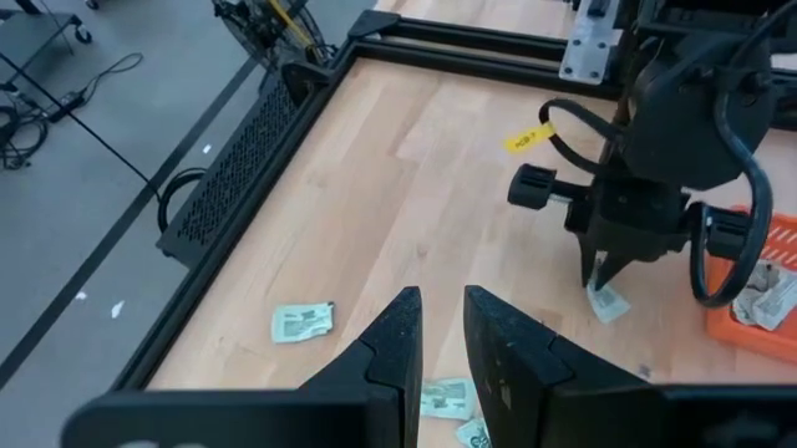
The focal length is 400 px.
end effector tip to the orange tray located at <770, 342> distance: 342 mm
